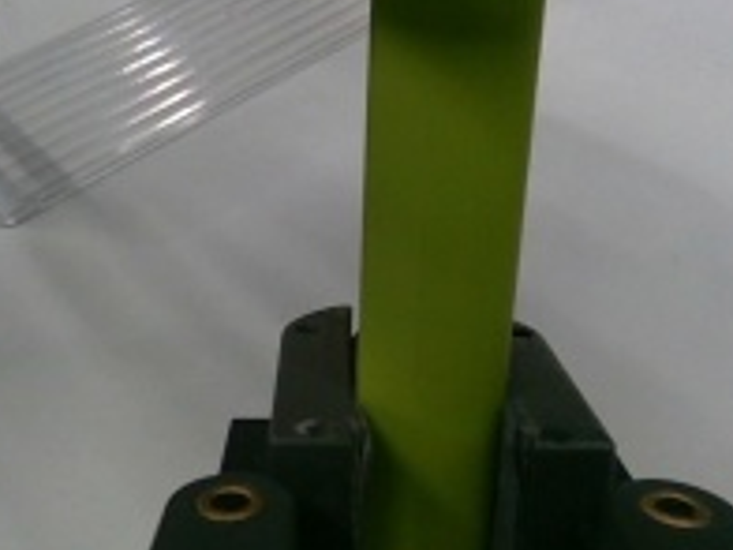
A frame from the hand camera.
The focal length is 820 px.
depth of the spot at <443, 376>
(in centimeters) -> Depth: 7.8 cm.
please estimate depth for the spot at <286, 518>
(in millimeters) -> It's about 65 mm away.
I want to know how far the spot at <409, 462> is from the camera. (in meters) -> The depth is 0.080 m.
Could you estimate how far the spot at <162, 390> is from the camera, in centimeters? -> 20.0 cm.
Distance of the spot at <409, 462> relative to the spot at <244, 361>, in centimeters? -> They're about 13.1 cm apart.
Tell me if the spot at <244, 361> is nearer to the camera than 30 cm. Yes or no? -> Yes.
